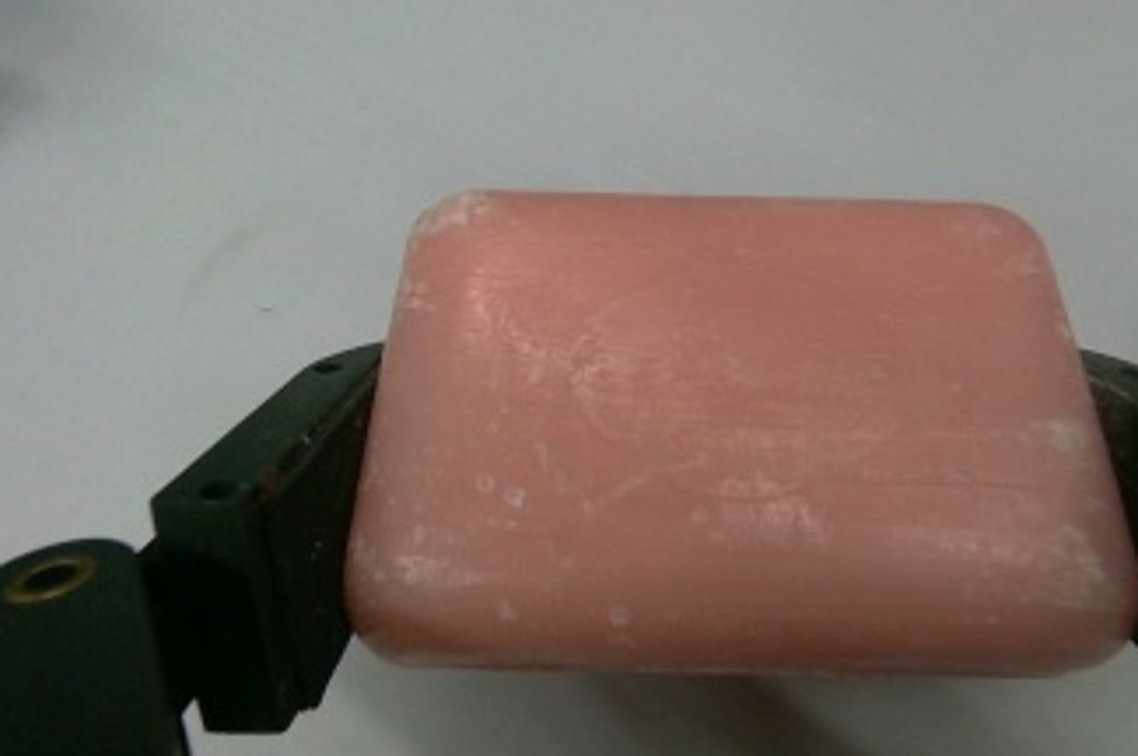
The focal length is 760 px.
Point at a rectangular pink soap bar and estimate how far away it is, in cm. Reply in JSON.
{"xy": [740, 460], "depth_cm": 7.1}
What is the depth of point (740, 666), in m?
0.067
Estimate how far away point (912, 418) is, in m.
0.073
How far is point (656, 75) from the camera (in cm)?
17.5
